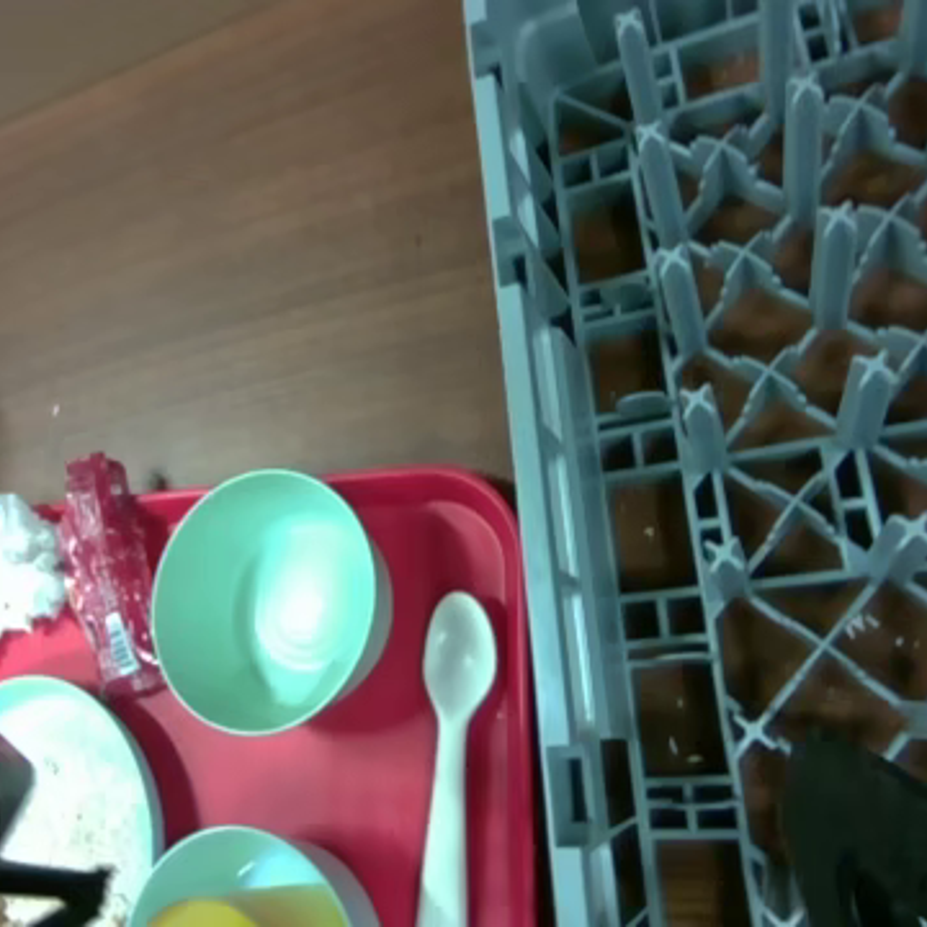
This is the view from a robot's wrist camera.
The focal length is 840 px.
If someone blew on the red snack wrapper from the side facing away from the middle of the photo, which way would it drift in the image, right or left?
right
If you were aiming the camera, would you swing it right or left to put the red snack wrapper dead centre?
left
